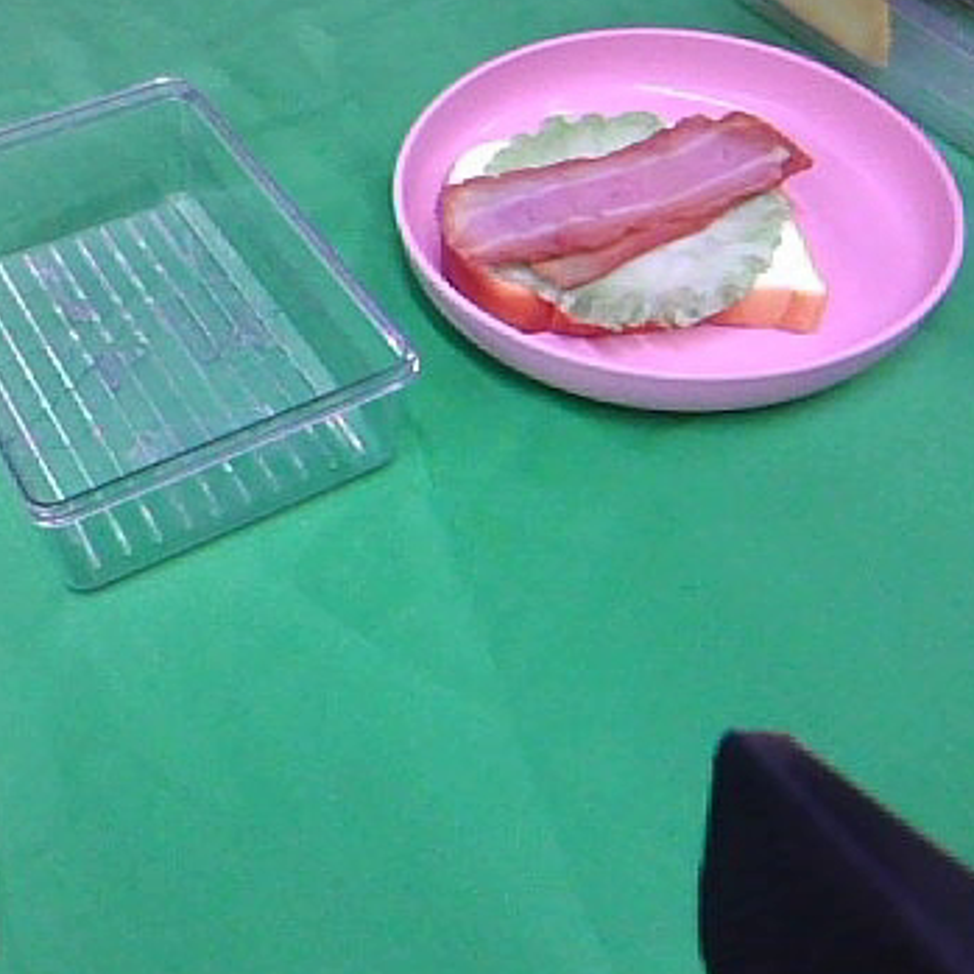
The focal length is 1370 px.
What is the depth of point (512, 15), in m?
0.661
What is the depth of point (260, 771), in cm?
40.0
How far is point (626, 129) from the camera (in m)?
0.549
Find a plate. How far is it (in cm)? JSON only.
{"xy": [880, 207], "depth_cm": 54.1}
